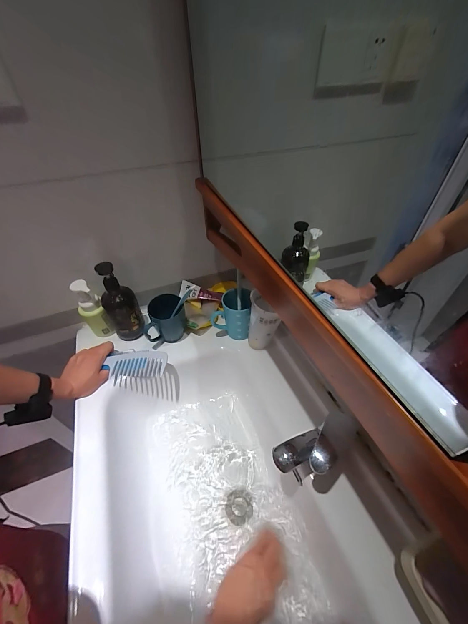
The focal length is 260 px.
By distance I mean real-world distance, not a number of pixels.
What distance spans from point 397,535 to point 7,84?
0.885 m

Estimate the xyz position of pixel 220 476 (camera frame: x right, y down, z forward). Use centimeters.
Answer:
(-3.0, 36.9, 57.3)

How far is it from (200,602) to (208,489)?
0.162m

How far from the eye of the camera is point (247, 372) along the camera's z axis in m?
0.658

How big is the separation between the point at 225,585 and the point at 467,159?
65.13 inches

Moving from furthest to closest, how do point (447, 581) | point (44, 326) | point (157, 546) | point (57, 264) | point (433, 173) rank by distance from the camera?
point (433, 173) > point (44, 326) > point (57, 264) > point (157, 546) > point (447, 581)

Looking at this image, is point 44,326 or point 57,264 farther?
point 44,326

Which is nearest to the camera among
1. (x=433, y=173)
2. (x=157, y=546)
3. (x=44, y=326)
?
(x=157, y=546)

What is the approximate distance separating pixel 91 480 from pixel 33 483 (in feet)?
3.015

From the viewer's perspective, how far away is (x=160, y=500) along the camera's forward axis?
530mm

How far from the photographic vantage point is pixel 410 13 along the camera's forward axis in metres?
0.456

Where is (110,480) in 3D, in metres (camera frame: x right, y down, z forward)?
(-0.252, 0.344, 0.524)

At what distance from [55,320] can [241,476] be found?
0.592 m

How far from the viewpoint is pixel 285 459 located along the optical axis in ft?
1.323

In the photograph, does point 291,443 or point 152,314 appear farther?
point 152,314

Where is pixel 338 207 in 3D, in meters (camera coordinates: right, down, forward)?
(0.307, -0.307, 0.757)

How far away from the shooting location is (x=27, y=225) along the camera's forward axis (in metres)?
0.499

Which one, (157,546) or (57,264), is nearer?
(157,546)

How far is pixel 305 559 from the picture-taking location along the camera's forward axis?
471 mm

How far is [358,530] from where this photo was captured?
41.9 cm

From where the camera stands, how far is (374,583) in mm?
381

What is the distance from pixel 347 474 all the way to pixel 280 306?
333 mm

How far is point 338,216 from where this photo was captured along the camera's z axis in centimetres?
78.0
